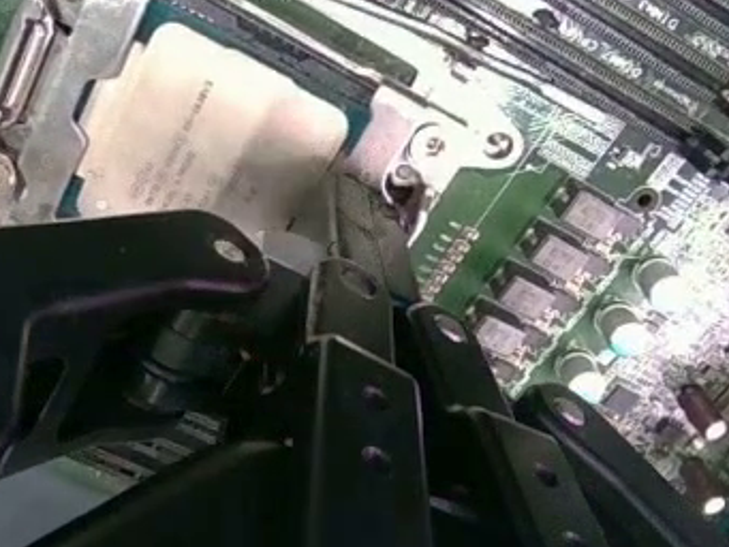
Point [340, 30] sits 0.15 meters from the camera.
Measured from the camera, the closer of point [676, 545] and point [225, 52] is point [676, 545].
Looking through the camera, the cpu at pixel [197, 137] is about 0.15 meters away.
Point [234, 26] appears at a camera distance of 0.15 meters.
